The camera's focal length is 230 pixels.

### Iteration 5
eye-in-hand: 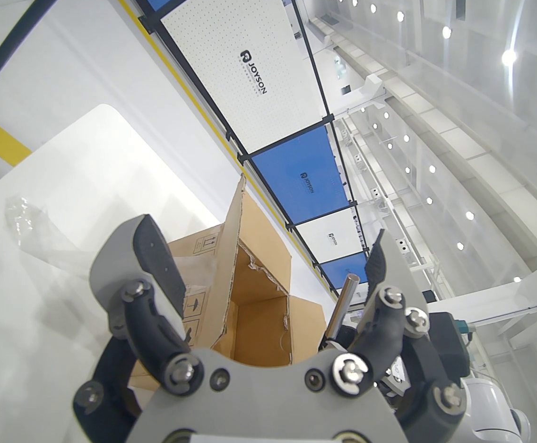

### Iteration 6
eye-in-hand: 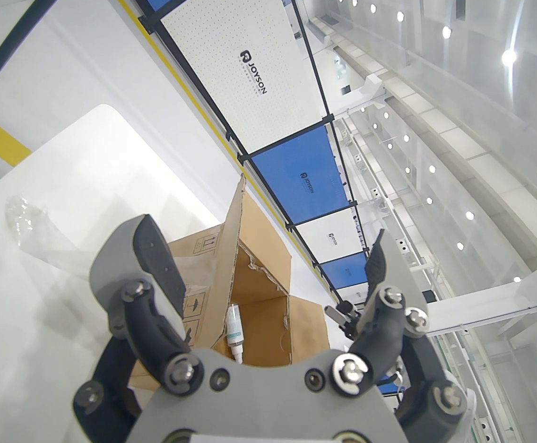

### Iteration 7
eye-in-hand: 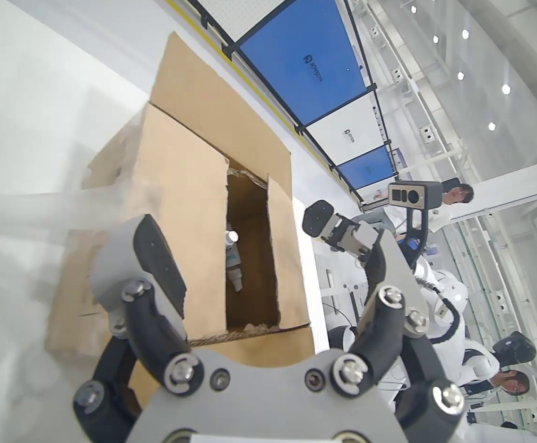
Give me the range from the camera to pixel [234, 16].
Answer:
1.92 m
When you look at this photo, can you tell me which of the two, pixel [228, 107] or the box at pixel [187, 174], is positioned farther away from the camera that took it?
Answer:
Pixel [228, 107]
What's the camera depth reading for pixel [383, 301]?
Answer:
0.08 m
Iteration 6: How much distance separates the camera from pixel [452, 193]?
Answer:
5.57 m
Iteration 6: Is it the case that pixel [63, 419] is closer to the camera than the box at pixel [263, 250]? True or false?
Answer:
True
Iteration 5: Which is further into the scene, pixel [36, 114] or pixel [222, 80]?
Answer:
Pixel [222, 80]
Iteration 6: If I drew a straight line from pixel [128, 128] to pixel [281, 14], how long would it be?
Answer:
2.06 m
